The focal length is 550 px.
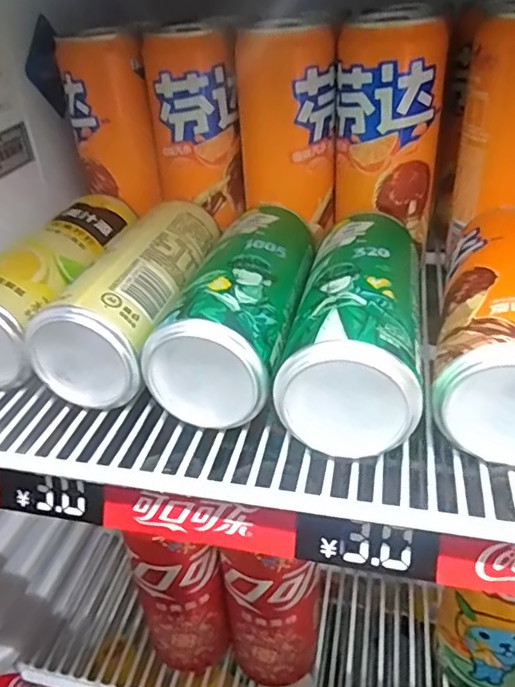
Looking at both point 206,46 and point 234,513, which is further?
point 206,46

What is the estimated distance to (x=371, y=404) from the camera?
0.681ft

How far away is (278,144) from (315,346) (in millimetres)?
162

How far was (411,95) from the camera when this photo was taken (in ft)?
0.938

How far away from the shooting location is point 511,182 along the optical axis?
30.0 cm

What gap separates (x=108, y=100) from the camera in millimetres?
339

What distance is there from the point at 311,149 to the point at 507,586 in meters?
0.239

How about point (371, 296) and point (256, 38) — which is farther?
point (256, 38)

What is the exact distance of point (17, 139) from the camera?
0.348 meters

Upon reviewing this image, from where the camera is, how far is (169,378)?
23.6 cm

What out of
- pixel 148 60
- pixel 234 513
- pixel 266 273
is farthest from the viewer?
pixel 148 60

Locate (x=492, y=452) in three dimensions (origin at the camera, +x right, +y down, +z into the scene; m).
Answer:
(0.092, 0.043, 0.218)

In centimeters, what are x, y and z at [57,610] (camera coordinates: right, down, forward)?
(-14.9, 19.9, 40.4)

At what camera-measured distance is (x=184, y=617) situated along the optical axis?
12.73 inches

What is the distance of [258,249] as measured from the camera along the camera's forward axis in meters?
0.277

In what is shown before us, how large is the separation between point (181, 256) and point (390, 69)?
0.142 m

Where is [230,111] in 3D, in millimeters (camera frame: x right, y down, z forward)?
(-16, -139, 331)

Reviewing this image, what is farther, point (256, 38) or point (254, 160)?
point (254, 160)

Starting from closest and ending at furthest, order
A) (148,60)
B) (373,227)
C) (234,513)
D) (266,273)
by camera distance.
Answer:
(234,513) → (266,273) → (373,227) → (148,60)

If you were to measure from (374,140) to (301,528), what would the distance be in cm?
21.0

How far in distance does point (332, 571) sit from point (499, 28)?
364mm

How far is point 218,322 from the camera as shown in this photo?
21.8 cm
